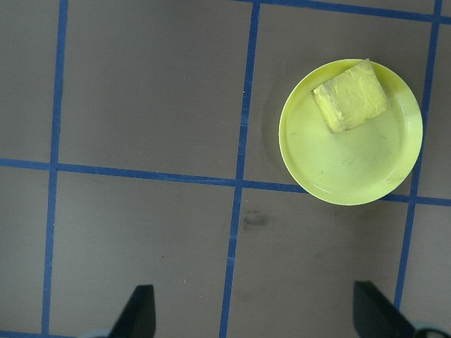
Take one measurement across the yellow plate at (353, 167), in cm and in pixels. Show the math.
Real span ~ 18.6 cm
Edges: (279, 132), (422, 132)
Apparent span = 422 - 279 = 143 px
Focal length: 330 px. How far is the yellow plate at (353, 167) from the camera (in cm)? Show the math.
Distance from the camera = focal length * real span / apparent span = 330 * 18.6 / 143 = 42.9 cm
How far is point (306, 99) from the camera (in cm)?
42.7
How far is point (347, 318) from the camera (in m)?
0.46
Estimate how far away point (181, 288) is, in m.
0.45
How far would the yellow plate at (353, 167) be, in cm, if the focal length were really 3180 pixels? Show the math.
Distance from the camera = focal length * real span / apparent span = 3180 * 18.6 / 143 = 413.6 cm
